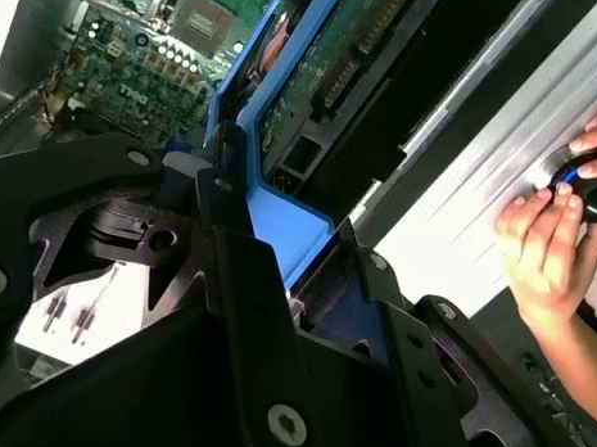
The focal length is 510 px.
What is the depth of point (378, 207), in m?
0.32
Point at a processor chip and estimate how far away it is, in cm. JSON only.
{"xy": [204, 22], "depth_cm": 41.3}
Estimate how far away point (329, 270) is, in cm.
13.4
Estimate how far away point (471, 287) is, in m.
0.57
